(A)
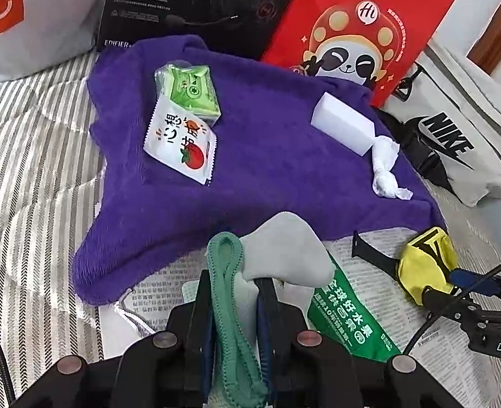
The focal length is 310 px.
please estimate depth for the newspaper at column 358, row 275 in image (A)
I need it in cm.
25.7 cm
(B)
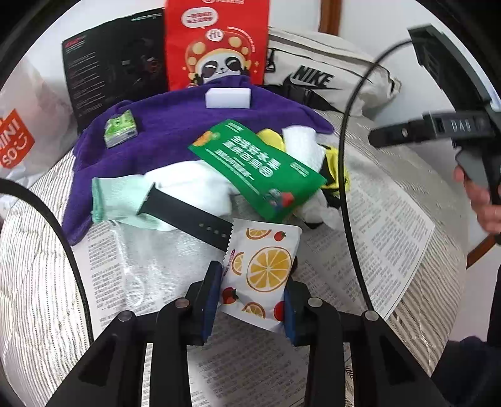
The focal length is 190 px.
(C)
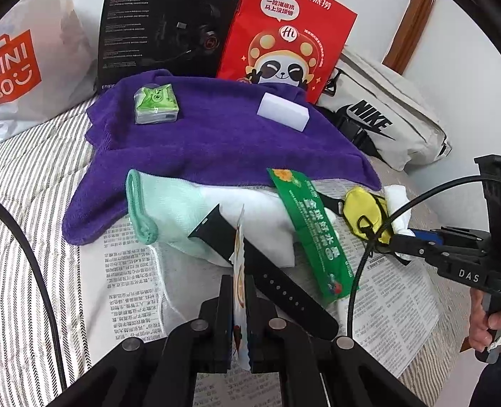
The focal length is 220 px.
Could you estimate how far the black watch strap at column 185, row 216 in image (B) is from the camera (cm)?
14.0 cm
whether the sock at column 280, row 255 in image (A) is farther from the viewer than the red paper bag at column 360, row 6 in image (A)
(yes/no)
no
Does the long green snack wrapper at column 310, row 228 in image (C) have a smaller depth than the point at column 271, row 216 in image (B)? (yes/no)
no
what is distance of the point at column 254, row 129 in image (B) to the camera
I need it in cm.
23.3 cm
